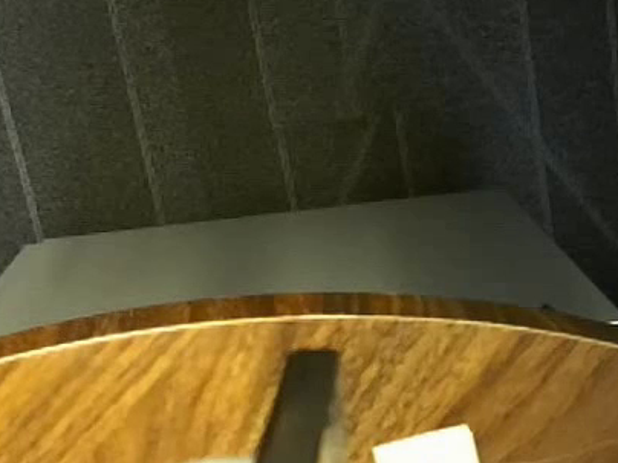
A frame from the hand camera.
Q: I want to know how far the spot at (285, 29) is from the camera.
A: 4.6 ft
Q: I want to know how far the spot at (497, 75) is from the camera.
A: 4.7 ft
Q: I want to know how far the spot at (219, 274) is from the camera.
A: 3.9 ft
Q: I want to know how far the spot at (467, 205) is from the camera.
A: 4.5 ft
